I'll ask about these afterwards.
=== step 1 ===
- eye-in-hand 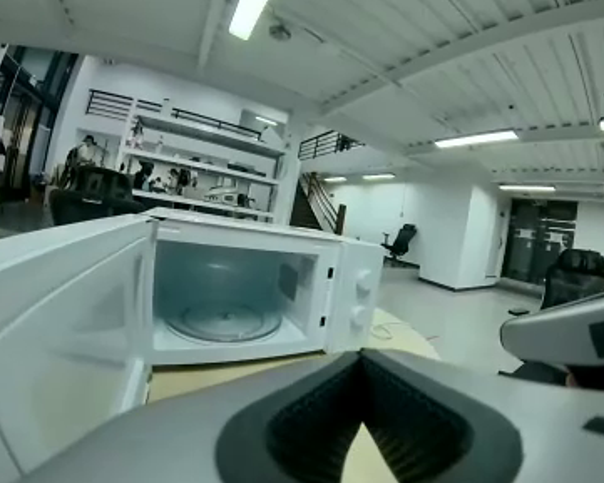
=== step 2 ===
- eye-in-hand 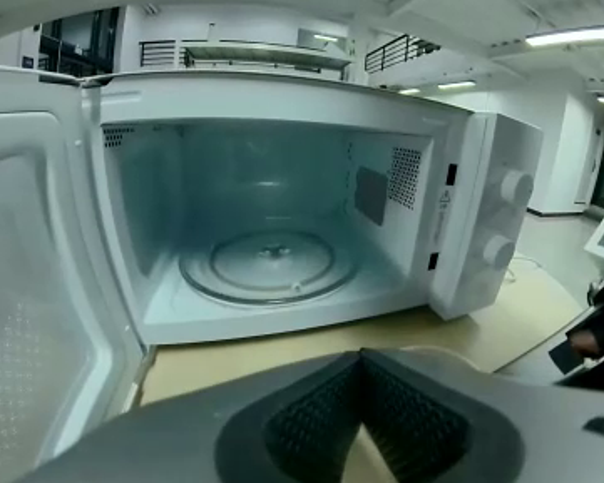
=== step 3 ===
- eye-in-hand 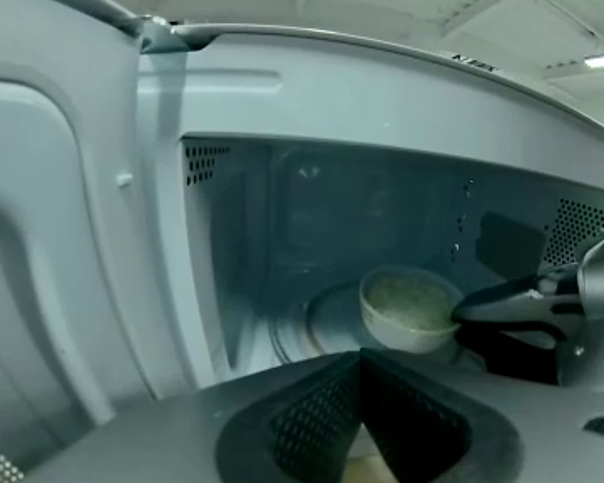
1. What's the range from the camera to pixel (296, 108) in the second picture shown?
The photo places pixel (296, 108) in the second picture shown at a depth of 0.18m.
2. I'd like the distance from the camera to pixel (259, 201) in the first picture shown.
Seen from the camera, pixel (259, 201) in the first picture shown lies at a depth of 4.08m.
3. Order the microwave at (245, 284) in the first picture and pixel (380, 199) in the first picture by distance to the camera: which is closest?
Comparing the microwave at (245, 284) in the first picture with pixel (380, 199) in the first picture, the nearer to the camera is the microwave at (245, 284) in the first picture.
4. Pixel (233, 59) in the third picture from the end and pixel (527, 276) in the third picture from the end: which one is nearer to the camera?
From the camera's viewpoint, the closer of pixel (233, 59) in the third picture from the end and pixel (527, 276) in the third picture from the end is pixel (233, 59) in the third picture from the end.
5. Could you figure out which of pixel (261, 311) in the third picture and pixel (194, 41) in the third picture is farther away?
Ranking pixel (261, 311) in the third picture and pixel (194, 41) in the third picture by depth, the farther comes out as pixel (261, 311) in the third picture.
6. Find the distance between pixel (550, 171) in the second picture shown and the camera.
As far as I can tell, pixel (550, 171) in the second picture shown is 3.04m from the camera.
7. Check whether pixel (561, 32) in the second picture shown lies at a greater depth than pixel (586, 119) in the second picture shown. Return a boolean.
False
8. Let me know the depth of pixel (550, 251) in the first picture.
The z-distance from the camera to pixel (550, 251) in the first picture is 3.88m.
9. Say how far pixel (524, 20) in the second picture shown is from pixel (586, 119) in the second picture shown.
A straight line from pixel (524, 20) in the second picture shown to pixel (586, 119) in the second picture shown would be 2.76m long.
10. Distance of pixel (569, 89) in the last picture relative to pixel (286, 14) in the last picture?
The distance separating pixel (286, 14) in the last picture and pixel (569, 89) in the last picture is roughly 4.59m.
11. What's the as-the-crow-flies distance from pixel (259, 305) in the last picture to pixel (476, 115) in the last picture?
The straight-line distance between pixel (259, 305) in the last picture and pixel (476, 115) in the last picture is 0.26m.
